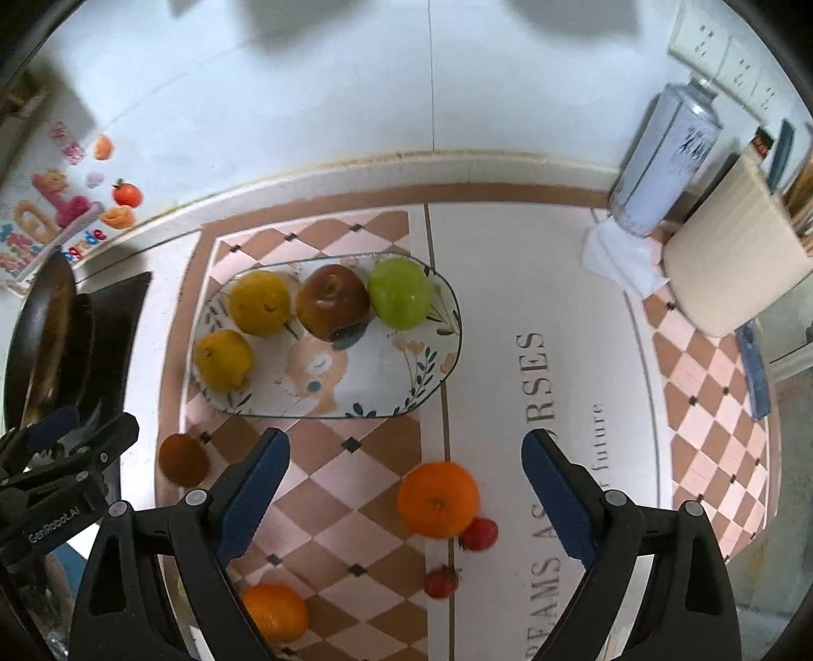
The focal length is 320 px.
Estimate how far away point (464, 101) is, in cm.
26.0
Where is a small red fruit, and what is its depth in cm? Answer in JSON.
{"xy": [481, 535], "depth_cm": 21.3}
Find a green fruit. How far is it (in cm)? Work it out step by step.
Location: (399, 288)
Edge pixels: (389, 259), (412, 327)
Span in the image = sqrt((412 - 389)^2 + (327 - 259)^2) = 72 px
Actual span ≈ 6.1 cm
Distance = focal length * actual span / span in the image = 320 * 6.1 / 72 = 27.1 cm
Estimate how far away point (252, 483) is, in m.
0.081
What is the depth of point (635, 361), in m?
0.273
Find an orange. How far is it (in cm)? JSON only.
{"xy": [438, 497], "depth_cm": 20.8}
